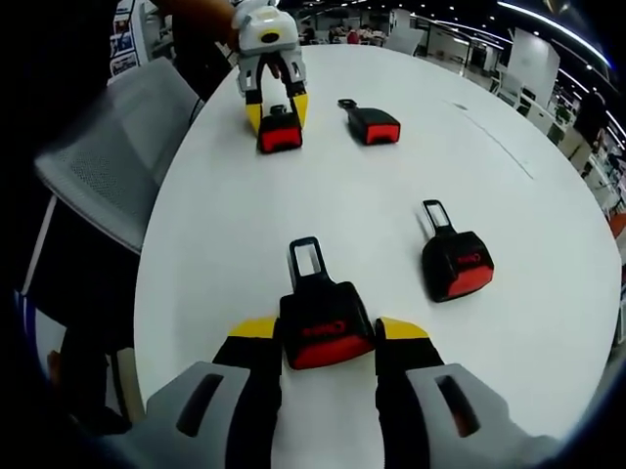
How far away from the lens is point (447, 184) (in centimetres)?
20.0

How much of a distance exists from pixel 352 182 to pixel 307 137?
0.106 m

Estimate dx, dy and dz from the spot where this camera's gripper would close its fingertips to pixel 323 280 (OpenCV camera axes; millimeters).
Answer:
(-2, -29, 6)

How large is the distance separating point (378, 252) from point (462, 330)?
9.4 centimetres

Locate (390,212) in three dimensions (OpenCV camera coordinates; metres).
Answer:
(0.064, -0.016, 0.179)

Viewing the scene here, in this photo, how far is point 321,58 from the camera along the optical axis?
70.0cm

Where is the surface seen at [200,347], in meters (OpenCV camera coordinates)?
(-0.088, 0.086, 0.116)

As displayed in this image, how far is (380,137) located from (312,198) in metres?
0.121

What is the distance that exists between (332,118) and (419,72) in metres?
0.648

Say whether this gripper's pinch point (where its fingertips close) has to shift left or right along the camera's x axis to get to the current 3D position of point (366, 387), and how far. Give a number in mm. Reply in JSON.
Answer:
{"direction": "right", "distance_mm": 26}

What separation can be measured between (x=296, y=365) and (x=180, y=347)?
0.099 metres

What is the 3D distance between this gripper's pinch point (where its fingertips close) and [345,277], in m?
0.038

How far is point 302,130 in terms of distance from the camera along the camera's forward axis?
0.270 meters

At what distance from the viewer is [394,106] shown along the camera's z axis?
327mm

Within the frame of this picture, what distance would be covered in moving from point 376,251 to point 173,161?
321 mm

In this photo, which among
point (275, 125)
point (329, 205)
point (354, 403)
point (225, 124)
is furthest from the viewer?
point (225, 124)

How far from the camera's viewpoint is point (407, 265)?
0.149 metres

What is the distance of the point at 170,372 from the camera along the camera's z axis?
10.0 cm

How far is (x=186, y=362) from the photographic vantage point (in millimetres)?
108

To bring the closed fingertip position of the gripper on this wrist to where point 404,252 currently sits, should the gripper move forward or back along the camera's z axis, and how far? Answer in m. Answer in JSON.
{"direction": "forward", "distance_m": 0.030}

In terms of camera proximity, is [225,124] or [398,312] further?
[225,124]

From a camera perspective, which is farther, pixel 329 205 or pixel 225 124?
pixel 225 124

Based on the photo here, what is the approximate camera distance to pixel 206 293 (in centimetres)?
14.1

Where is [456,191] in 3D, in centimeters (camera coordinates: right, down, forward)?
(15.3, -4.3, 19.3)

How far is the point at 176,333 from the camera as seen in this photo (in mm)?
120

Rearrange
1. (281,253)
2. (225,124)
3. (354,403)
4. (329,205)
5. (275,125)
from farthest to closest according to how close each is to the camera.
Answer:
(225,124)
(275,125)
(329,205)
(281,253)
(354,403)
